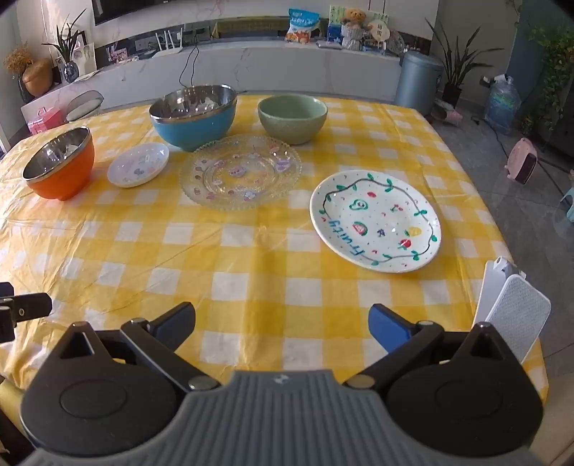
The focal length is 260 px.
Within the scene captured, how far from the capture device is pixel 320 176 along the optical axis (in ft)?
1.066

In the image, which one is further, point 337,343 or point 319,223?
point 319,223

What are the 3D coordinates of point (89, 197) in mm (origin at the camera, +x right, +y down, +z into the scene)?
(-271, -61, 303)

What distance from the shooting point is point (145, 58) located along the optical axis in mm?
1287

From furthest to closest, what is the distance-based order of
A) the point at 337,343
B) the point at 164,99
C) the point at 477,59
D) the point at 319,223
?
1. the point at 477,59
2. the point at 164,99
3. the point at 319,223
4. the point at 337,343

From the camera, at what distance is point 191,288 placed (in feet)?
0.743

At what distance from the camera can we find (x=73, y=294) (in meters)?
0.213

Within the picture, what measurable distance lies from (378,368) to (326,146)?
0.353m

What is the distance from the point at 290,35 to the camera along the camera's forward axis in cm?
134.8

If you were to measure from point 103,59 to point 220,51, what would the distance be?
1.092 m

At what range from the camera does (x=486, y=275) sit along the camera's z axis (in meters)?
0.228

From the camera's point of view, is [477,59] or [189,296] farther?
[477,59]

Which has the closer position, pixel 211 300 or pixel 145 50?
pixel 211 300

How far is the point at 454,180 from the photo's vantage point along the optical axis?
13.29 inches

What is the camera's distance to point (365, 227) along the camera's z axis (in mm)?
266

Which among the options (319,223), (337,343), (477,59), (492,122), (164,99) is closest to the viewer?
(337,343)

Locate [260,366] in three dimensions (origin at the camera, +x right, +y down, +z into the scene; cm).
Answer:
(-1.6, 9.4, 18.6)

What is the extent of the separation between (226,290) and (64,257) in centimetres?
21.0

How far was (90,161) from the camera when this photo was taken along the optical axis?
11.99 inches

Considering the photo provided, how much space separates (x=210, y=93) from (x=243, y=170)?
15.3 cm

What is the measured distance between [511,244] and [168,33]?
2.276 m

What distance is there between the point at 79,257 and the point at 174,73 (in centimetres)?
163.5

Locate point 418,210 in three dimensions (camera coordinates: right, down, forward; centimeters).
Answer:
(15.6, -3.5, 28.1)
